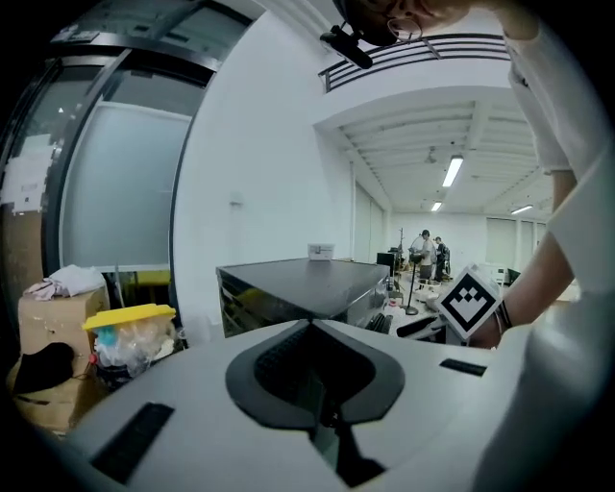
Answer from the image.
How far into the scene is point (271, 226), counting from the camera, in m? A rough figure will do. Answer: It's 1.17m away.
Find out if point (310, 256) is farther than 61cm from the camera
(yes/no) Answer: yes
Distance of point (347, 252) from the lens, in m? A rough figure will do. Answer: It's 2.36m away.
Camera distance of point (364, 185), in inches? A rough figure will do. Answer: I'd estimate 123in.
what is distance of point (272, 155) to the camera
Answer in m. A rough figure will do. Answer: Its depth is about 1.10m.
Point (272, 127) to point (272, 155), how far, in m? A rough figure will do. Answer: ~0.28m
